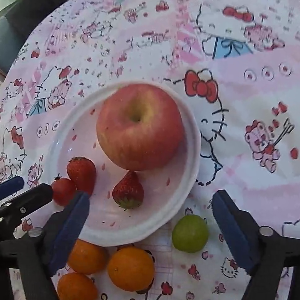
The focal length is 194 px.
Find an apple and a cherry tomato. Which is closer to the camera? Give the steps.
Apple: pixel (139, 126), depth ≈ 15.7 cm
Cherry tomato: pixel (63, 190), depth ≈ 19.6 cm
Compare the depths: 15.7 < 19.6
Closer to the camera: apple
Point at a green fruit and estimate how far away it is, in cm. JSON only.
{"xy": [189, 232], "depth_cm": 14.1}
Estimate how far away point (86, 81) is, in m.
0.296
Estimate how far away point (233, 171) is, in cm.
16.4
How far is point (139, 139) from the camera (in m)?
0.155
